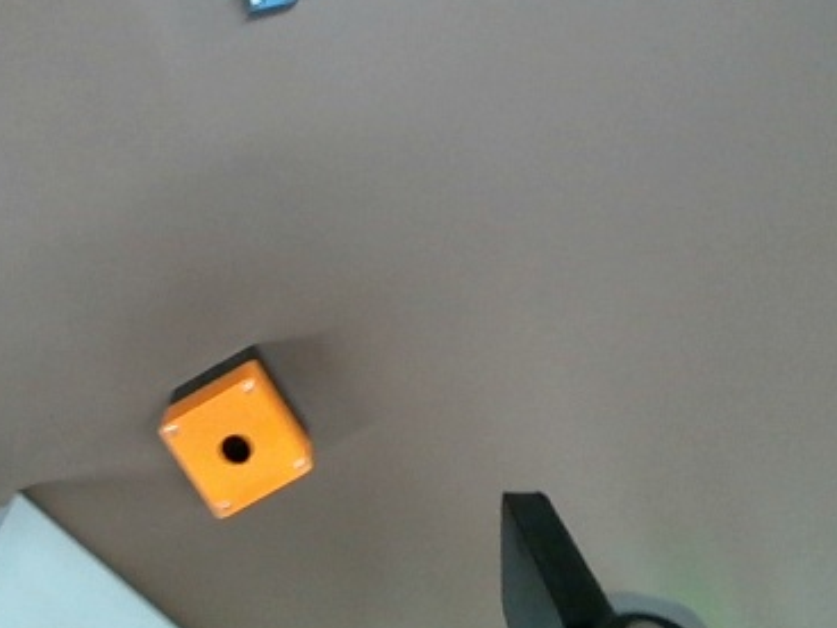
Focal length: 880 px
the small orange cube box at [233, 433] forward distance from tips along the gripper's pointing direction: 40.1 cm
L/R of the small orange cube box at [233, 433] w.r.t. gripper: left
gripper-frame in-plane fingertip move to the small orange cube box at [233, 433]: 3.0 cm to the left and 14.6 cm down
